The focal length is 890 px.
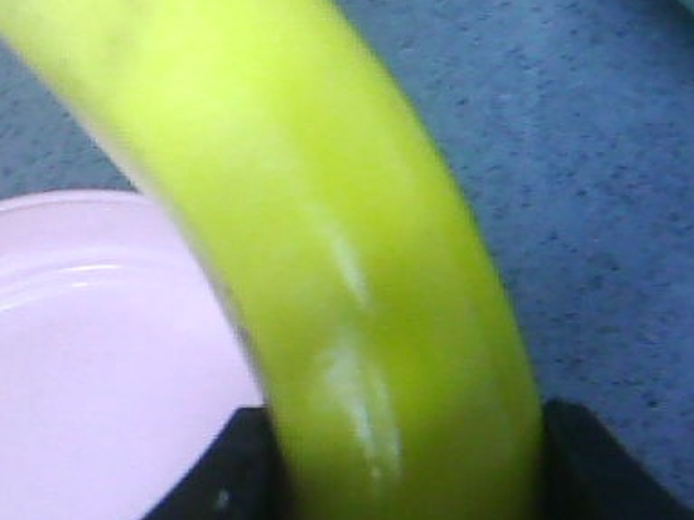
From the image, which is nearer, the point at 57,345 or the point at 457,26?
the point at 57,345

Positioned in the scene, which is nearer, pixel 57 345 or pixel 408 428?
pixel 408 428

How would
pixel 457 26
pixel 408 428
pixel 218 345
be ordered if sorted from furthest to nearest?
pixel 457 26 > pixel 218 345 > pixel 408 428

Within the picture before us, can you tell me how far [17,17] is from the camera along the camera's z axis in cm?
11.2

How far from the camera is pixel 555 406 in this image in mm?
112

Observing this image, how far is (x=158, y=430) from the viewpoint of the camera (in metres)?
0.251

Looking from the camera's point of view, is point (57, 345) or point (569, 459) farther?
point (57, 345)

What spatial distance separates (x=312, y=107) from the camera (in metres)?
0.100

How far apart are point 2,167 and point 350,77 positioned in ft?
0.730

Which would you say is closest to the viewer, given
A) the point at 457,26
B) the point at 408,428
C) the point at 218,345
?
the point at 408,428

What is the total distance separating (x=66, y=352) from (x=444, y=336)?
0.618 feet

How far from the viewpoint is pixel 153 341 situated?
25.8 cm

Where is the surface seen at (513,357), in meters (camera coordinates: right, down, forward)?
(0.020, 0.012, 0.104)

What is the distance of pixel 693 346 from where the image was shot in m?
0.237

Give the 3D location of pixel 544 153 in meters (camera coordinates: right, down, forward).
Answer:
(0.059, -0.032, 0.265)

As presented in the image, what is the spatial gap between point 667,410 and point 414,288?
0.160 m

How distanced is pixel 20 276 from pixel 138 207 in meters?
0.042

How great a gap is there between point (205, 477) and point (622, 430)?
0.162 metres

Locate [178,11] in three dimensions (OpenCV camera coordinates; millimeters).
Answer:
(-19, -28, 103)

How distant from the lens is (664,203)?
0.253 meters

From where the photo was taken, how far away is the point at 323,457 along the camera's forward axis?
9.8cm

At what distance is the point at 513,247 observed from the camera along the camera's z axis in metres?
0.256

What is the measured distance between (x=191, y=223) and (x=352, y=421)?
0.096 feet
